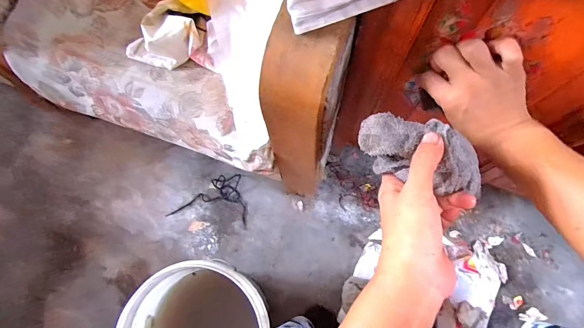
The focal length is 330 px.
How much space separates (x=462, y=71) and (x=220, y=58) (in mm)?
396

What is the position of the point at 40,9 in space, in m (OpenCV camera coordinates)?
(-0.488, -0.300, 0.641)

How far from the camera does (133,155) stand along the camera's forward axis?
912mm

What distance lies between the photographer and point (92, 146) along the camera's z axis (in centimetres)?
90.5

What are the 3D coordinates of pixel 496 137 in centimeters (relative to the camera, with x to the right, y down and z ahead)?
(22.1, -2.9, 35.6)

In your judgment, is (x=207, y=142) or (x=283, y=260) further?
(x=283, y=260)

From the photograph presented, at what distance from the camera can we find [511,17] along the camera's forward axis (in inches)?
12.67

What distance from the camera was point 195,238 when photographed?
0.839m

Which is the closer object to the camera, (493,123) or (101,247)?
(493,123)

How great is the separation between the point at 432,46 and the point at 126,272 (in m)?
0.811

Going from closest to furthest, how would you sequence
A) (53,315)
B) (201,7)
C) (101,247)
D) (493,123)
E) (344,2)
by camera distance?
(344,2)
(493,123)
(201,7)
(53,315)
(101,247)

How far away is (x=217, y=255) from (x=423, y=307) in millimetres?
649

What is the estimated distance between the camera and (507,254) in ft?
2.606

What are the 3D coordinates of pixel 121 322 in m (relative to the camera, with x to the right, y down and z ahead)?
(-0.291, 0.271, 0.564)

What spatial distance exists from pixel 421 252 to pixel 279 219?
60.1 cm

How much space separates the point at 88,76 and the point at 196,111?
0.229m

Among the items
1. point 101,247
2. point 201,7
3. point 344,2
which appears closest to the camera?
point 344,2

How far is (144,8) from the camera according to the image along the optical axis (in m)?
0.690

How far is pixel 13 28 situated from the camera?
0.625 metres

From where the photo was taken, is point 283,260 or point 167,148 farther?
point 167,148

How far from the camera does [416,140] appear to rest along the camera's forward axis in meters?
0.297

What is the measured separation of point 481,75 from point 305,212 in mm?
563

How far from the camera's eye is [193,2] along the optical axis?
60.5cm
